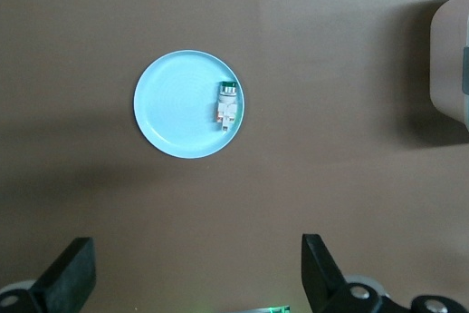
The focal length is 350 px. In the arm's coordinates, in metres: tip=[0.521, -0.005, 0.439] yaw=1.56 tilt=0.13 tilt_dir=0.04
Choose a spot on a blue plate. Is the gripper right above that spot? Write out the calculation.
Blue plate: at (175, 117)
Where the gripper would land: (213, 91)
Gap right in the picture ≈ -0.068 m
Gap up in the picture ≈ -0.044 m
Picture right, in the arm's axes = (cos(yaw), sin(yaw)) = (cos(1.56), sin(1.56)) = (0.011, 1.000)
Picture up, in the arm's axes = (-sin(yaw), cos(yaw)) = (-1.000, 0.011)
Move = gap right × picture right + gap up × picture up = -0.068 × (0.011, 1.000) + (-0.044) × (-1.000, 0.011) = (0.043, -0.068) m
New position = tip + move = (0.521, -0.005) + (0.043, -0.068) = (0.564, -0.073) m
Length of the move = √(0.043² + (-0.068)²) = 0.080 m
Lined up (within 0.02 m)? 0.080 ≥ 0.02, so no
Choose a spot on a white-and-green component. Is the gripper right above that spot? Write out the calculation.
White-and-green component: at (228, 105)
Where the gripper would land: (213, 91)
Gap right in the picture ≈ 0.023 m
Gap up in the picture ≈ -0.020 m
Picture right, in the arm's axes = (cos(yaw), sin(yaw)) = (cos(1.56), sin(1.56)) = (0.011, 1.000)
Picture up, in the arm's axes = (-sin(yaw), cos(yaw)) = (-1.000, 0.011)
Move = gap right × picture right + gap up × picture up = 0.023 × (0.011, 1.000) + (-0.020) × (-1.000, 0.011) = (0.020, 0.023) m
New position = tip + move = (0.521, -0.005) + (0.020, 0.023) = (0.541, 0.018) m
Length of the move = √(0.020² + 0.023²) = 0.030 m
Lined up (within 0.02 m)? 0.030 ≥ 0.02, so no
